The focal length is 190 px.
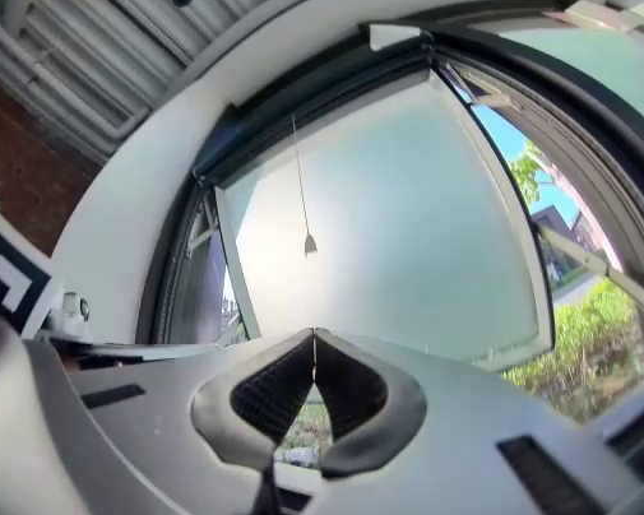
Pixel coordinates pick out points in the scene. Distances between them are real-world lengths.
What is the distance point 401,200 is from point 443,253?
153 millimetres

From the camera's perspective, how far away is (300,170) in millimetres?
520

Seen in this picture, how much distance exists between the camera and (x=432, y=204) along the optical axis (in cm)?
39.5

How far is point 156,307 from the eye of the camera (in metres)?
0.370

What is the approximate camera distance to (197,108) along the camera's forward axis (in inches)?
26.15

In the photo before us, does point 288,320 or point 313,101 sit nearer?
point 313,101

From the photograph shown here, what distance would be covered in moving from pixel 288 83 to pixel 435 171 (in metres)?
1.036

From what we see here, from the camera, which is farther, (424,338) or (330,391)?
(424,338)

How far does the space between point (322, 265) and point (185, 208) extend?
0.450m

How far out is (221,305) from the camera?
1.828ft

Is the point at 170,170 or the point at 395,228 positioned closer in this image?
the point at 395,228

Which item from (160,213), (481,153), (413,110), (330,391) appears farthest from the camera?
(160,213)

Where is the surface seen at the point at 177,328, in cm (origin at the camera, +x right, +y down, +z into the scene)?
(-34.2, 17.8, 39.2)

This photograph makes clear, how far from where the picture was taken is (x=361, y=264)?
0.464 meters

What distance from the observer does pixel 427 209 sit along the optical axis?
401 mm

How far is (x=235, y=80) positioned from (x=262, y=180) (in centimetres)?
83.2

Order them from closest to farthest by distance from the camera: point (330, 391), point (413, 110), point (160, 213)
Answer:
point (330, 391) < point (413, 110) < point (160, 213)

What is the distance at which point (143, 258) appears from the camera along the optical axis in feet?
1.314

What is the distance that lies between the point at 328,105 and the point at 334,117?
4.5 cm

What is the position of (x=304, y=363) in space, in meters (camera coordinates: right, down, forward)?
(-0.009, 0.058, 0.100)

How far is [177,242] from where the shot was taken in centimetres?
44.8

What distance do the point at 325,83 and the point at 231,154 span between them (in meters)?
0.349

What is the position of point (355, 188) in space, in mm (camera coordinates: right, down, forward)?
(85, -174, 463)
